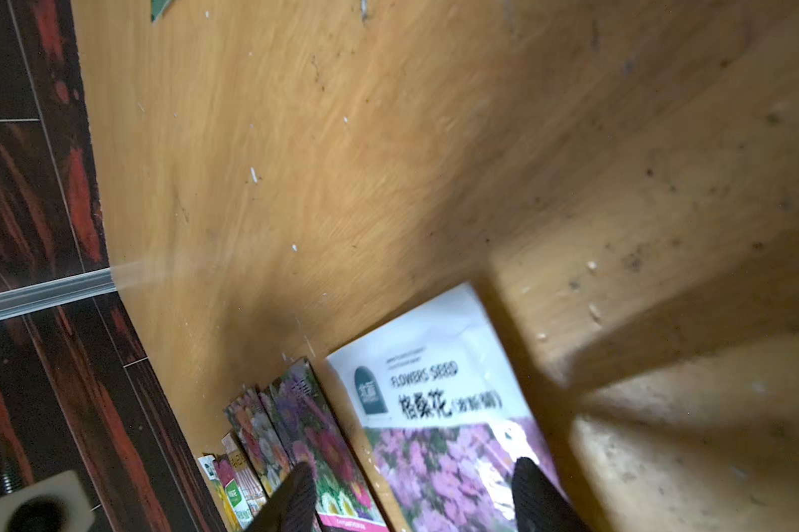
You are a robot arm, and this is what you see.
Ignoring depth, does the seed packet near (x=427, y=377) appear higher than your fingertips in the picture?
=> yes
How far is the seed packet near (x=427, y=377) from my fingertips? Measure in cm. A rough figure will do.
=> 4
